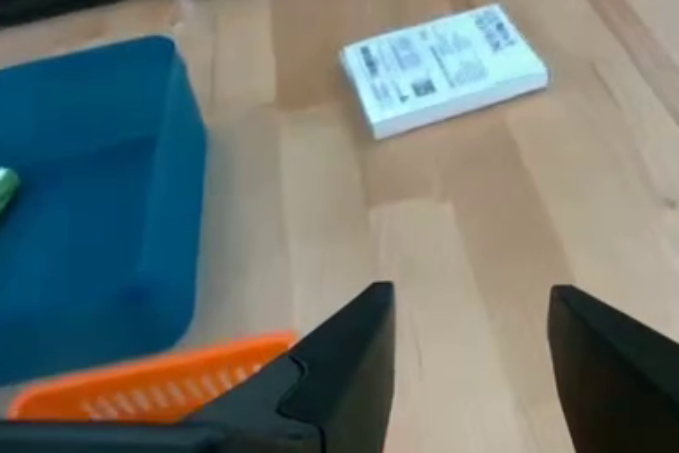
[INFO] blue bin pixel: (x=102, y=206)
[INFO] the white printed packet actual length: 11.6 centimeters.
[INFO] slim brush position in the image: Can't see any slim brush.
